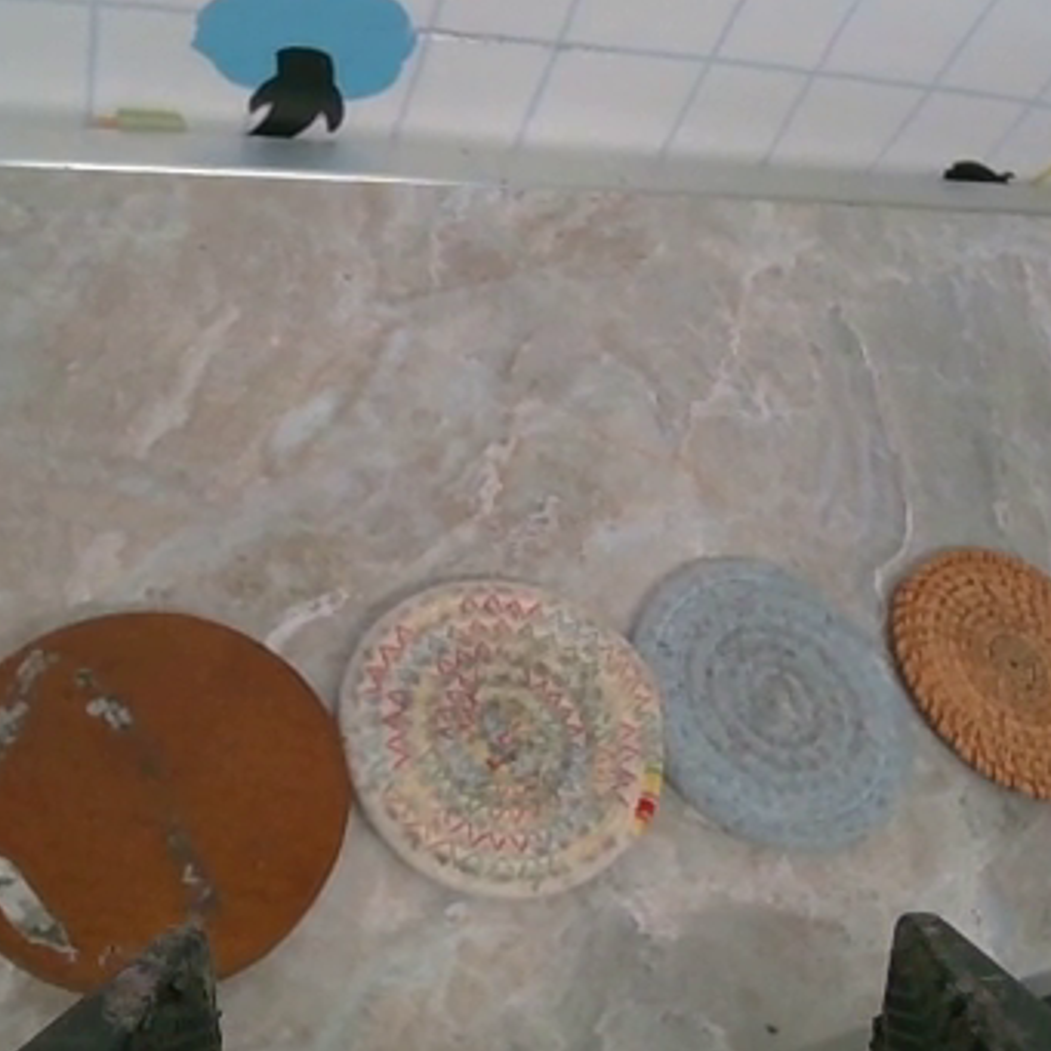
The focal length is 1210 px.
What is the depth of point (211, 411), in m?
0.416
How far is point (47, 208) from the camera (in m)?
0.441
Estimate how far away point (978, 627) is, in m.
0.466
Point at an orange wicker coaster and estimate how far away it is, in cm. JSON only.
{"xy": [1006, 658], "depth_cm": 46.3}
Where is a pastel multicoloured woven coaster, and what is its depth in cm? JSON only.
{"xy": [497, 716], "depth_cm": 38.0}
